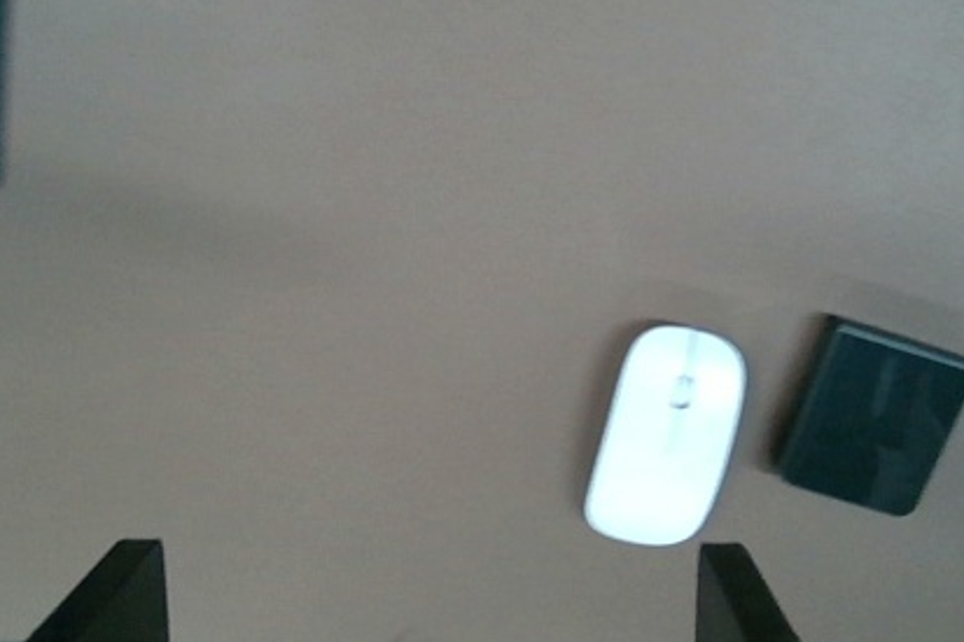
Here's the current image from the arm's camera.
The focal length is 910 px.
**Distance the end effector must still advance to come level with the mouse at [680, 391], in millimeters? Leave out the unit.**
247

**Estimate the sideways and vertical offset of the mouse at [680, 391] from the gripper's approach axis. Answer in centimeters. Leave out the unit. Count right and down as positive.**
[9.7, 2.3]

